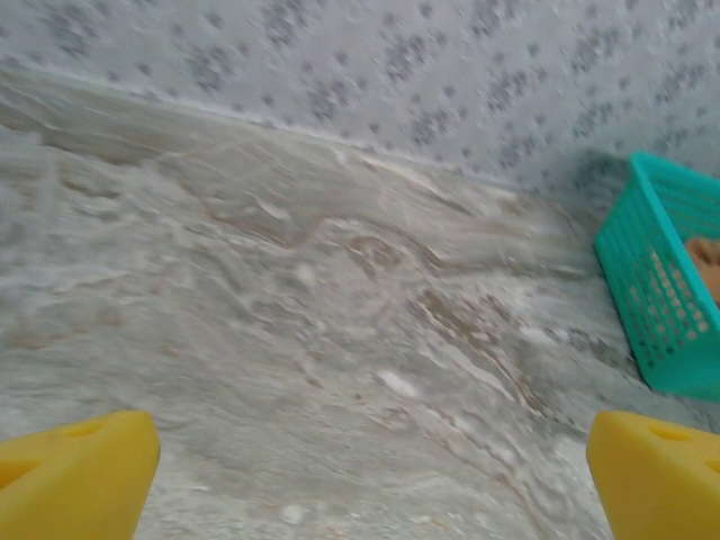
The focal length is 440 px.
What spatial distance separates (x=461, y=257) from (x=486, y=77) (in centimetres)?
18.4

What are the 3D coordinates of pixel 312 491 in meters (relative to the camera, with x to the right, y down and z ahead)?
(-0.032, 0.132, 0.263)

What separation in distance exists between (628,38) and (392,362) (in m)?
0.383

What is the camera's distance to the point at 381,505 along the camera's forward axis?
0.272 m

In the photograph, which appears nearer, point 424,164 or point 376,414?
point 376,414

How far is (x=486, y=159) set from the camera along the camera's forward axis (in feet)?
1.729

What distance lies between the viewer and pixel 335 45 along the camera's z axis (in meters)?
0.405

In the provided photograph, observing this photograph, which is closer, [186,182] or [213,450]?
[213,450]

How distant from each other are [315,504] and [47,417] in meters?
0.157

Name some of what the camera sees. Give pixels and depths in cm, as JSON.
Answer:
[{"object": "grey marbled table", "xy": [281, 338], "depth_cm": 31.5}]

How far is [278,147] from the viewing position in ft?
1.416

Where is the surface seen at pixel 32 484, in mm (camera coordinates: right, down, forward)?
(-48, 31, 63)

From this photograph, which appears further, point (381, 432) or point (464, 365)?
point (464, 365)

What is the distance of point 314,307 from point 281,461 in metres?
0.115

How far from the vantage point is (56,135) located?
35.0 cm

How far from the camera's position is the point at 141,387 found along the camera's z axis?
0.866 ft

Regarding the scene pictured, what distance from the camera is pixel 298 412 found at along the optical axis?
0.947 feet

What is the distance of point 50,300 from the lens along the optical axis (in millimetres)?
275
